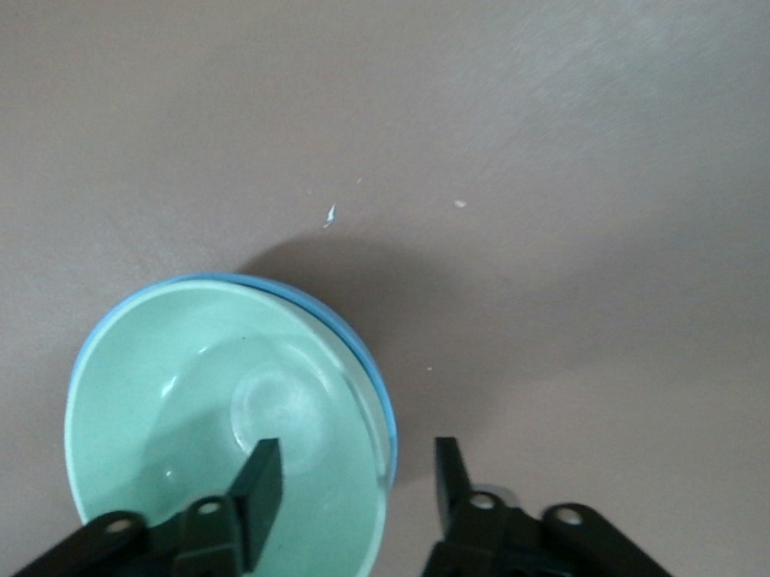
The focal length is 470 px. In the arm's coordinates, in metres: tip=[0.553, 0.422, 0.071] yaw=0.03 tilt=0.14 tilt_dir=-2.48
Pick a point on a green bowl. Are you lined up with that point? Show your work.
Green bowl: at (205, 397)
Spot straight below the gripper: (371, 413)
Gap right in the picture ≈ -0.076 m
Gap up in the picture ≈ 0.003 m
Picture right, in the arm's axes = (cos(yaw), sin(yaw)) = (cos(0.03), sin(0.03)) = (1.000, 0.030)
Picture up, in the arm's axes = (-sin(yaw), cos(yaw)) = (-0.030, 1.000)
Move = gap right * picture right + gap up * picture up = -0.076 * (1.000, 0.030) + 0.003 * (-0.030, 1.000) = (-0.076, 0.001) m
Target = tip + move = (0.553, 0.422) + (-0.076, 0.001) = (0.477, 0.423) m
Distance to move = sqrt((-0.076)^2 + 0.001^2) = 0.076 m
Lined up (within 0.02 m)? 0.076 >= 0.02, so no
